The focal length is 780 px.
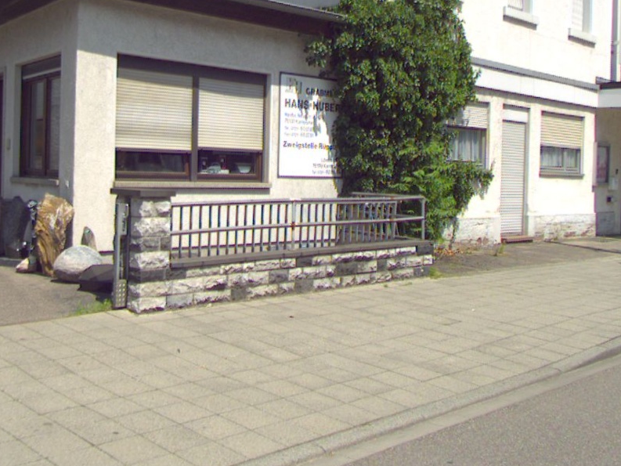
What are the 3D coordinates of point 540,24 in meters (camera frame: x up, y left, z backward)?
(4.25, -4.78, -17.04)

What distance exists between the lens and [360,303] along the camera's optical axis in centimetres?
852

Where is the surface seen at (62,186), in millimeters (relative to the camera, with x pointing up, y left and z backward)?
(528, 3003, -9095)

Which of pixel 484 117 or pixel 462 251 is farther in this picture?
pixel 484 117

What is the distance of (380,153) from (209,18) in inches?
145

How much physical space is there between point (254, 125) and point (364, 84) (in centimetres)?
201

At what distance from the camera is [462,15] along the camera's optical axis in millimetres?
14721

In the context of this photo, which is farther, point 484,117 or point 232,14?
point 484,117

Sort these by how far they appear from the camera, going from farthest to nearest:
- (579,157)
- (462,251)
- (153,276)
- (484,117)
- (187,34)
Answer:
(579,157)
(484,117)
(462,251)
(187,34)
(153,276)

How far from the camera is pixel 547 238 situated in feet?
57.9

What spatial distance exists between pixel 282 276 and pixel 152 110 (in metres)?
2.76

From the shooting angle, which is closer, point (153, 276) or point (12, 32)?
point (153, 276)

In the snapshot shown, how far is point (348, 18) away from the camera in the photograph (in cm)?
1151

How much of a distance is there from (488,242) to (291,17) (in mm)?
6947

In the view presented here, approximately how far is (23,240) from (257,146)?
3.53 meters

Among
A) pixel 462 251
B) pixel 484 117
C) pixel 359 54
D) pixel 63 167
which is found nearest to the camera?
pixel 63 167

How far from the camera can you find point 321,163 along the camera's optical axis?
12042 millimetres

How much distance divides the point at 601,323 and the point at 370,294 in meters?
2.35

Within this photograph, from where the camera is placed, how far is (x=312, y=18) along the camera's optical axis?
1119 centimetres

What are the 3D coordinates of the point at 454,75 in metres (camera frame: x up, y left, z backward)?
(2.59, -2.41, -13.58)

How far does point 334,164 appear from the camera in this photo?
40.2ft

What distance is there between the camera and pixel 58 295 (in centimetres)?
771

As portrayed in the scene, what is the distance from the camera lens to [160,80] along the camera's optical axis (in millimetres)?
9749
